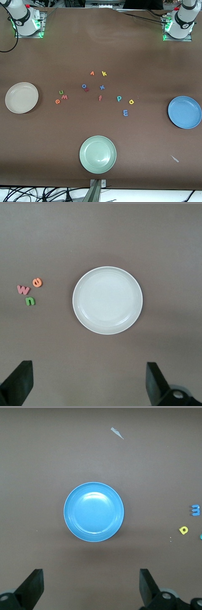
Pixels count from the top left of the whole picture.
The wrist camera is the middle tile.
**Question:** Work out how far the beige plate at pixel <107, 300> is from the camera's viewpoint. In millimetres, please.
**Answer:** Depth: 565 mm.

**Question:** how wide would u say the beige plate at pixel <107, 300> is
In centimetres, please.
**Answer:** I'd say 19.9 cm.

